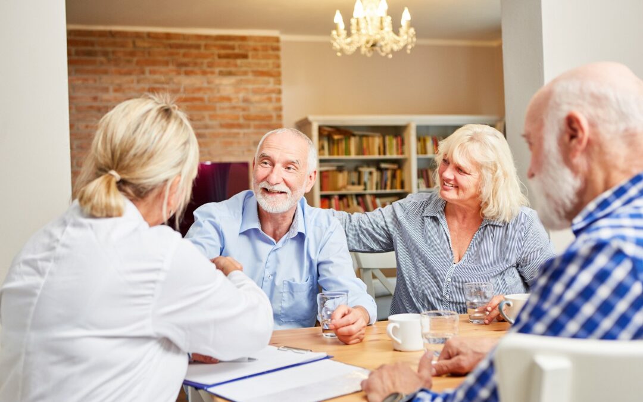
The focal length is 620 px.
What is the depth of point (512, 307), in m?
1.814
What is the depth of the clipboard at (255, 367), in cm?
143.6
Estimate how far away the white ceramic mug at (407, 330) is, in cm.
156.3
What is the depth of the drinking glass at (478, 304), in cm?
189.8
